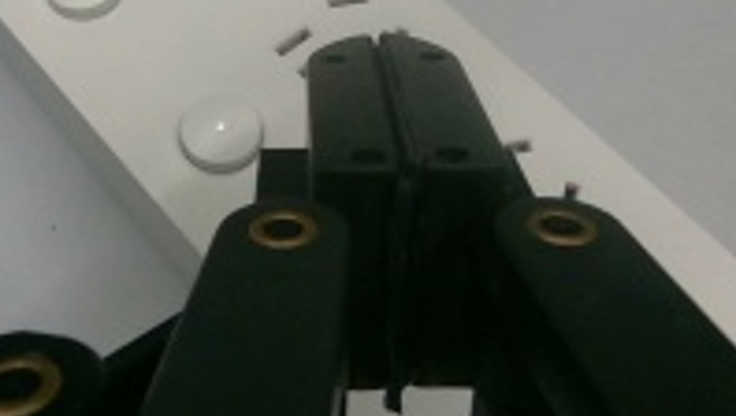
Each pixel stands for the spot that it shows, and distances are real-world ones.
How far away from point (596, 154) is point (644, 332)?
0.087 meters

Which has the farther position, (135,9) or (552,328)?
(135,9)

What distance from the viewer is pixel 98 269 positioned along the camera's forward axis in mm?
163

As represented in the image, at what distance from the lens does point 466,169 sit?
0.273 ft

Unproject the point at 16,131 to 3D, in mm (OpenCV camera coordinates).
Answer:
(-77, -17, 172)

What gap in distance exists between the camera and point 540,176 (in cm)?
14.5

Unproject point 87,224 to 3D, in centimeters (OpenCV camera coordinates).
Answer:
(-5.9, 0.3, 16.6)

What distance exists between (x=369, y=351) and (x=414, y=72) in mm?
35

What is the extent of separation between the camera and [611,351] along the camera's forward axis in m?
0.063

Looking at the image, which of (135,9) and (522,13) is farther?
(522,13)

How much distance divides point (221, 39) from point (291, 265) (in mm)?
90

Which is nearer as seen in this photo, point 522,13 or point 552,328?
point 552,328

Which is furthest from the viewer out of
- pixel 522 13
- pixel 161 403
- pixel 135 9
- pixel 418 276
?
pixel 522 13

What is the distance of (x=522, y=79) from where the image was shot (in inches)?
6.00

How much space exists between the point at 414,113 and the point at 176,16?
0.251 feet

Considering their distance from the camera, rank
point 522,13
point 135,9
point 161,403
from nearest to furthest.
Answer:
1. point 161,403
2. point 135,9
3. point 522,13

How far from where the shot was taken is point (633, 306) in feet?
0.224

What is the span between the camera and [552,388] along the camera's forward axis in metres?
0.067

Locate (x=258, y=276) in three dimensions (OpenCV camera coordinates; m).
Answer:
(-0.010, 0.006, 0.070)

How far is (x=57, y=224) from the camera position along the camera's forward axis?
165mm

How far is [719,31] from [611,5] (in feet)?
0.087

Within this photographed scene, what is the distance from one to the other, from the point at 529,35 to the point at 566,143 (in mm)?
54

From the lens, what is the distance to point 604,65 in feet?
0.631
